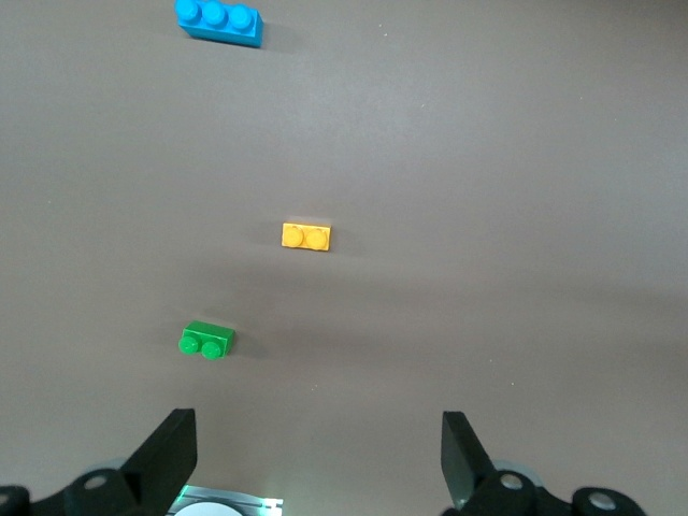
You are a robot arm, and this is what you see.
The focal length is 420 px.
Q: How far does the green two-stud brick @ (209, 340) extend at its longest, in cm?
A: approximately 6.8cm
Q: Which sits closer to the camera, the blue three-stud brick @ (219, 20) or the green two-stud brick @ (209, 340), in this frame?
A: the blue three-stud brick
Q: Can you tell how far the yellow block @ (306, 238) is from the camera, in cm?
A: approximately 54.1cm
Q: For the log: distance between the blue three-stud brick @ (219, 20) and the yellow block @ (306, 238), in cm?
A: approximately 27.8cm
